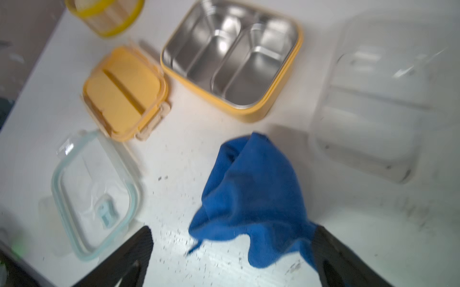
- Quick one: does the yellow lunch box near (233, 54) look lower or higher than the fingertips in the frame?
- Higher.
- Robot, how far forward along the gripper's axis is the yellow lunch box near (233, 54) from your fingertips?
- ~0.255 meters.
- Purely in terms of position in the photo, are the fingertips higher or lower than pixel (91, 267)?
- Higher.
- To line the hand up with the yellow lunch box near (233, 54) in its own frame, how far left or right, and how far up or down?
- Right: 0.003 meters, up: 0.090 meters.
